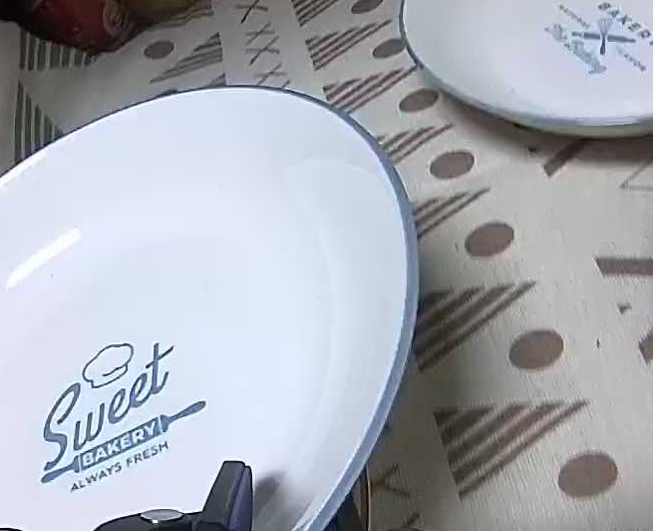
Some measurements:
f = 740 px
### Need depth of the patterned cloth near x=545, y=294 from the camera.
23.7 cm

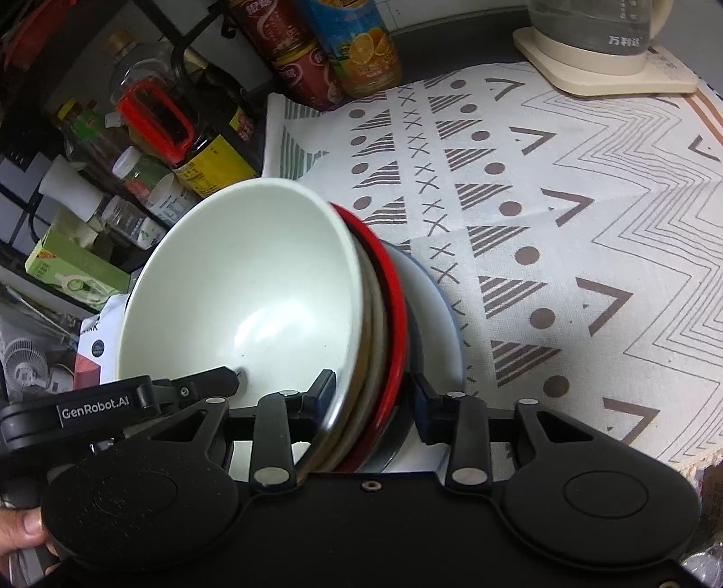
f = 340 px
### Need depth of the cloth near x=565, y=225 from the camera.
21.2 cm

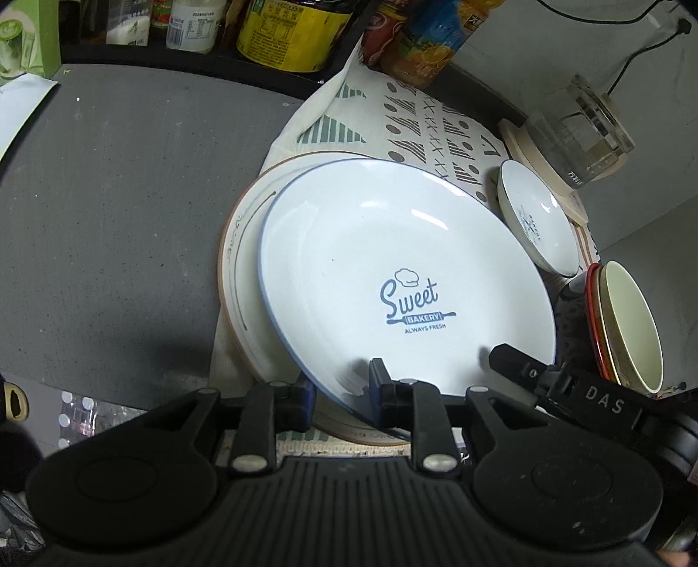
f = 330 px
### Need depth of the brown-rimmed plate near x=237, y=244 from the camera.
16.3 cm

